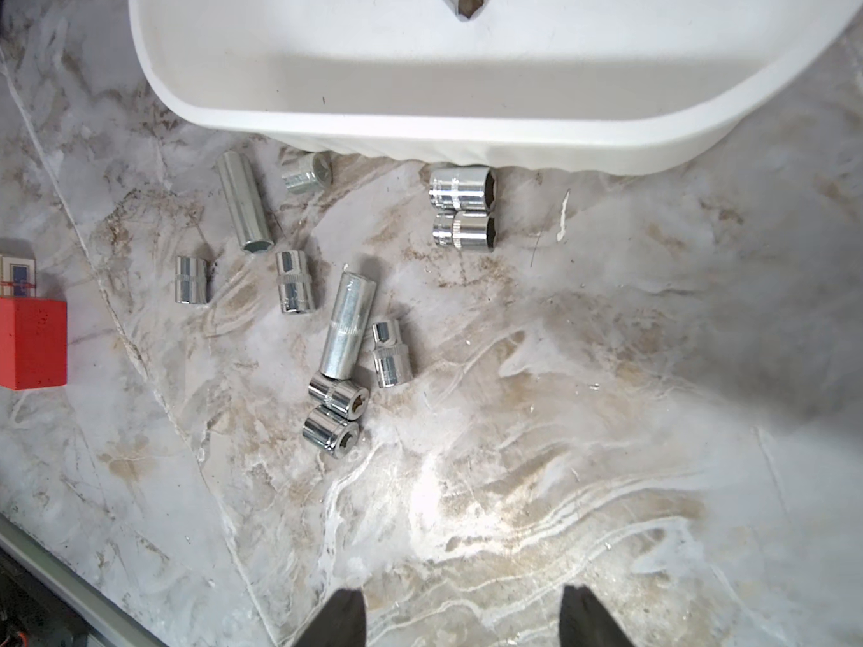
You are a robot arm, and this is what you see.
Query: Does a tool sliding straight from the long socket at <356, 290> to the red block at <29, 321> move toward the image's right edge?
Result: No.
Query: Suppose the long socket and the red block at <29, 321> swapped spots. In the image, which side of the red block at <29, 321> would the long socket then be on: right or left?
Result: Left.
